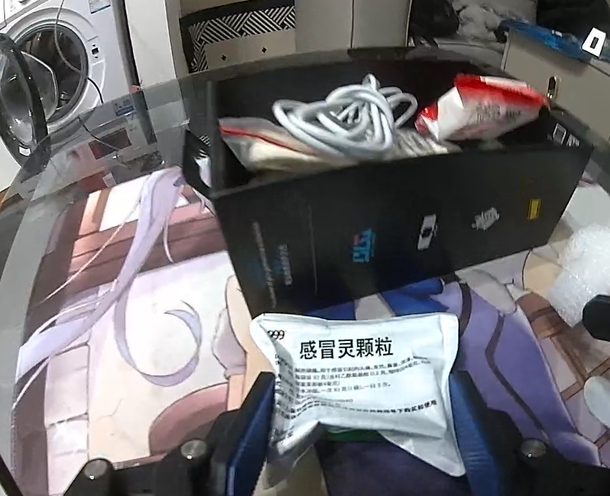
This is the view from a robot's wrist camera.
- What's the distance from my viewpoint to the black box seen at [396, 226], in m? Number only.
= 0.137
- What is the depth value of the white medicine sachet seen at [361, 376], in m? Number only.
= 0.120
- Who is nearer to the camera, the spot at pixel [332, 371] or the spot at pixel [270, 477]?
= spot at pixel [270, 477]
- Find the depth of the spot at pixel [120, 192]. [m] Number only.
= 0.251
- What's the camera depth reading for the spot at pixel [409, 30], in m? Number only.
= 0.911
- I need to know which of the spot at pixel [468, 437] and the spot at pixel [357, 487] is farther from the camera.
= spot at pixel [357, 487]
- From this vantage point, how far off is the spot at pixel [532, 238], in m? Number only.
= 0.171
- how far apart the white medicine sachet seen at [361, 376] and the black box seen at [396, 226]
[m] Number only.
= 0.060
